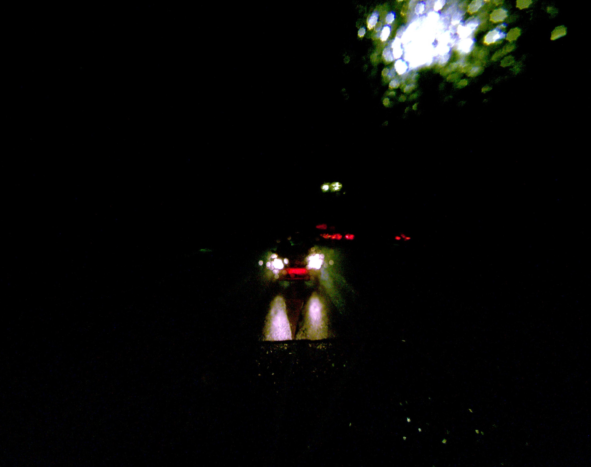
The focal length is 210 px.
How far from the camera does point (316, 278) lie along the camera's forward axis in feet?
21.5

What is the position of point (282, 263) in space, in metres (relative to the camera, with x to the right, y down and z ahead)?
(-0.43, 0.87, 6.44)

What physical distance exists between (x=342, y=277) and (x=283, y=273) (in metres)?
2.74

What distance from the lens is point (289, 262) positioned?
20.8 feet

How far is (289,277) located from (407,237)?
81.8ft

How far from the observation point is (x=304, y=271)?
20.9 ft

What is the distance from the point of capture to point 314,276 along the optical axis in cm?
661

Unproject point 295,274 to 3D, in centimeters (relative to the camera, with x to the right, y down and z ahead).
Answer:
(-5, 114, 618)

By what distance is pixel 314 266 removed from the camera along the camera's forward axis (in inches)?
259

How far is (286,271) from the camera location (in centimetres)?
626

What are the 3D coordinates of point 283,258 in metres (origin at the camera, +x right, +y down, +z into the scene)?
(-0.43, 0.73, 6.68)

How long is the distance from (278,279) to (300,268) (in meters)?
0.76

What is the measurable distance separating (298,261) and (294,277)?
51cm

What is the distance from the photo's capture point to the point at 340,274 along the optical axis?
830cm

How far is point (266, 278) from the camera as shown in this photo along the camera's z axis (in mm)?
7991

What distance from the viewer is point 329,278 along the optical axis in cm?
776
